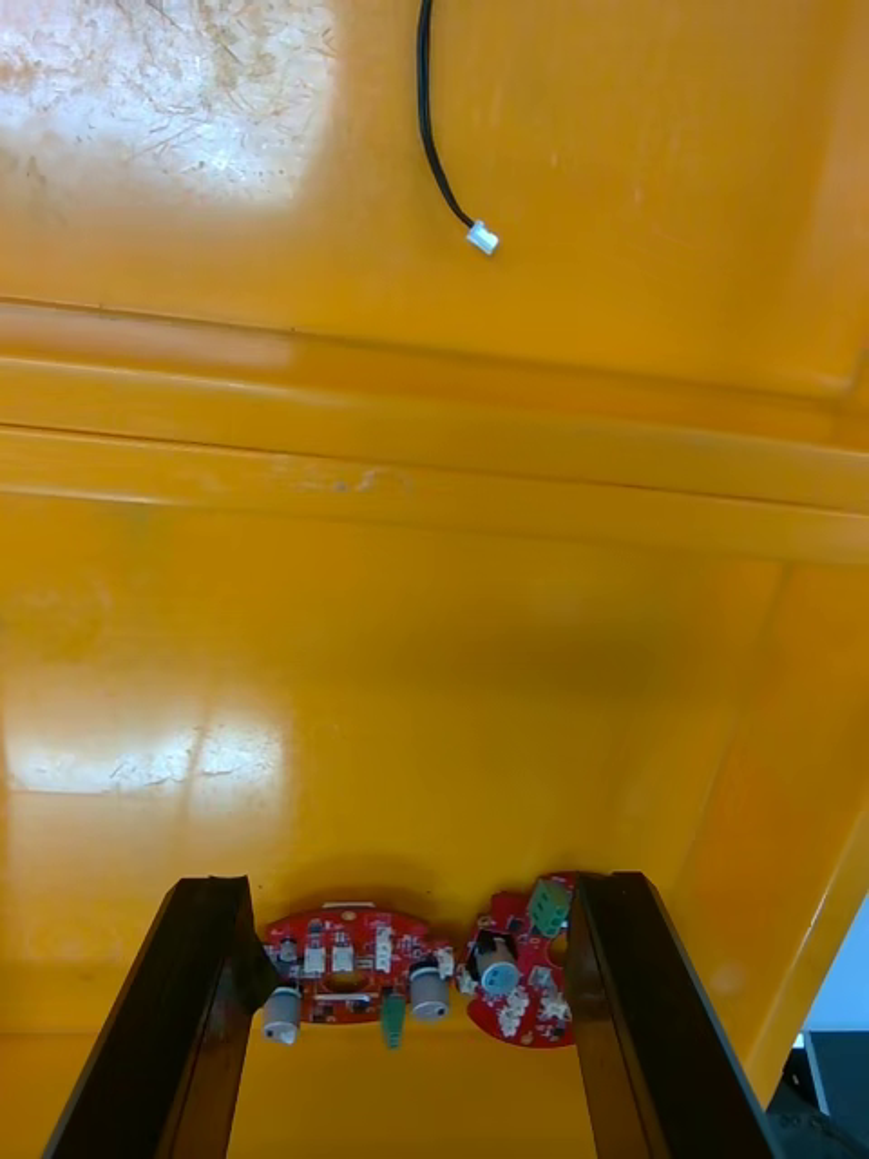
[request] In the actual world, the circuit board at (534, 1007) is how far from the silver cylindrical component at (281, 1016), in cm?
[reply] About 11.0 centimetres apart.
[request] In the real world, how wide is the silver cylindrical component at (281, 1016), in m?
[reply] The silver cylindrical component at (281, 1016): about 0.014 metres.
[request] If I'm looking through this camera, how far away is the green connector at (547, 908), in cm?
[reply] Close to 29.3 centimetres.
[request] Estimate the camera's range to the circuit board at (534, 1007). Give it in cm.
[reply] That's 30.8 centimetres.
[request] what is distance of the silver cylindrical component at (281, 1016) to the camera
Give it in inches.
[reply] It's 11.2 inches away.
